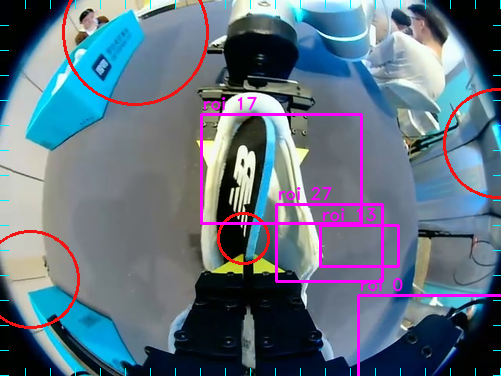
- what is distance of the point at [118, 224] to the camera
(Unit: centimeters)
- 19.0 cm.
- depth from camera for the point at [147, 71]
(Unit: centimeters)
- 23.5 cm.
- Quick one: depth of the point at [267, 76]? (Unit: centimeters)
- 14.6 cm.
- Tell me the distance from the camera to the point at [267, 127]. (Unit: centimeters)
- 9.2 cm.
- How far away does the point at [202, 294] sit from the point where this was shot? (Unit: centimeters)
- 7.1 cm.
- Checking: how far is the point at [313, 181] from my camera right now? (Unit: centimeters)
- 21.1 cm.
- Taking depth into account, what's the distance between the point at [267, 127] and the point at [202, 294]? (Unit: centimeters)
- 9.9 cm.
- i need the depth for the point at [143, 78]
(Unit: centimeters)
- 23.2 cm.
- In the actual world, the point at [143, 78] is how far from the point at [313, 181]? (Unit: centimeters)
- 38.2 cm.
